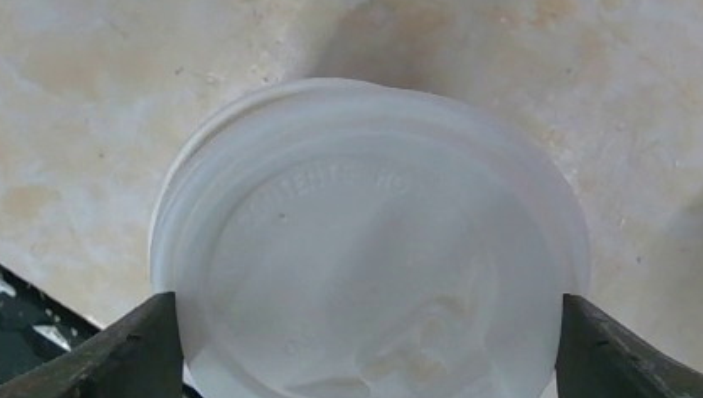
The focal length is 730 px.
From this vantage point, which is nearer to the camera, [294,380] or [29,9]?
[294,380]

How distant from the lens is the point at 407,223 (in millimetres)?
140

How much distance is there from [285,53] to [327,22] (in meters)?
0.019

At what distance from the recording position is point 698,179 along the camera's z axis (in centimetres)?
27.7

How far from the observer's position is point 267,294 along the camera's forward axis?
146 mm

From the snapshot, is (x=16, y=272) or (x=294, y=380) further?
(x=16, y=272)

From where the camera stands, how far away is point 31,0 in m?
0.272

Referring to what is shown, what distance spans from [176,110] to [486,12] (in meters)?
0.122

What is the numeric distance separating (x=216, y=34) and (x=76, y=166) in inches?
2.99

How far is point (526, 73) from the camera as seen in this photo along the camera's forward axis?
270mm

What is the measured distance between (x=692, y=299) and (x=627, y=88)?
0.093m

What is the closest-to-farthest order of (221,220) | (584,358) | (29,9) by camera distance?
1. (584,358)
2. (221,220)
3. (29,9)

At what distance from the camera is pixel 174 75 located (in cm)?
27.7

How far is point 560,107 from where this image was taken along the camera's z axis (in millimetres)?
272

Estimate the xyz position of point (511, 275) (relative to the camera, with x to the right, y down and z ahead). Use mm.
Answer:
(32, 15, 141)

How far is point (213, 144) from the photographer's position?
144mm

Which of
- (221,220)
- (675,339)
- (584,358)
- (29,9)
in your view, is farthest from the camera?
(675,339)

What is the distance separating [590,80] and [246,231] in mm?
174

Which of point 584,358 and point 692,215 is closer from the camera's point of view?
point 584,358

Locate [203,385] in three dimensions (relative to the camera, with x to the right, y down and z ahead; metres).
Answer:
(-0.030, 0.038, 0.151)

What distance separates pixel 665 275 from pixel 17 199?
260 mm

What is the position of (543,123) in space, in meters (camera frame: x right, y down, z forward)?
(0.073, -0.029, 0.275)

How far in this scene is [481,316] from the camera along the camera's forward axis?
0.471 feet
